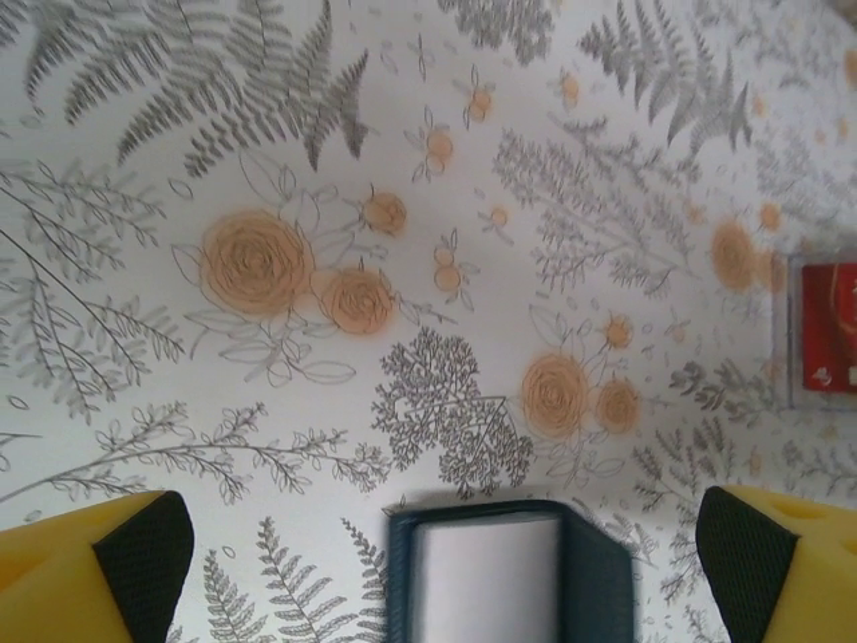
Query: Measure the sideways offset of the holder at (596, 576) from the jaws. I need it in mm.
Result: Just about 64 millimeters to the right.
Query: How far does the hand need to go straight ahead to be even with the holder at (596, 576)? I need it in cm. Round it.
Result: 8 centimeters ahead.
